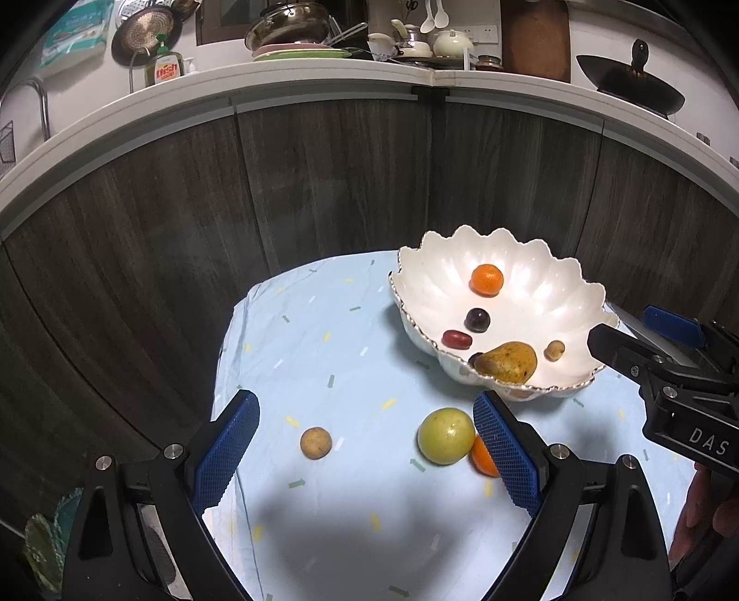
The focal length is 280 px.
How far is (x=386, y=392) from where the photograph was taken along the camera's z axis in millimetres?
270

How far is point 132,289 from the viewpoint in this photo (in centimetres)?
30.7

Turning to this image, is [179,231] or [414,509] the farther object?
[179,231]

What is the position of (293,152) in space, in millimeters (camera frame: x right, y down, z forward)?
(-115, -254, 385)

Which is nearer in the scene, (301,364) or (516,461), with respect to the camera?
(516,461)

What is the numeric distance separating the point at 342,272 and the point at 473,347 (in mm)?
225

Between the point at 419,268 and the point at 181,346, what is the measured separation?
1.321ft

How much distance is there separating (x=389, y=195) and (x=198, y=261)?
1.330 feet

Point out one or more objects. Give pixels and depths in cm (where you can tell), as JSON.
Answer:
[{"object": "green fruit", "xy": [445, 436], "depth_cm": 19.4}, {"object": "orange", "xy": [483, 457]}, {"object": "small brown fruit", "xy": [315, 442], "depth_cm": 21.2}, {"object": "blue cloth", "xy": [323, 333], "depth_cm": 33.1}]

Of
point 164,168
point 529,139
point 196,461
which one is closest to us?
point 196,461

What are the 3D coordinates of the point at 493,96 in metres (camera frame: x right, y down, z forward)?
(0.249, -0.428, 0.395)

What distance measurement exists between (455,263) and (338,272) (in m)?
0.174

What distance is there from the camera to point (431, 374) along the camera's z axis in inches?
11.18

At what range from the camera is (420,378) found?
28.1 centimetres

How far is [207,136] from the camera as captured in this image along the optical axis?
284 millimetres

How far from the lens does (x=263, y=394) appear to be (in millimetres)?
265

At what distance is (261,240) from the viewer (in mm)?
431

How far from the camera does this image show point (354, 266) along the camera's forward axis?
1.440 ft
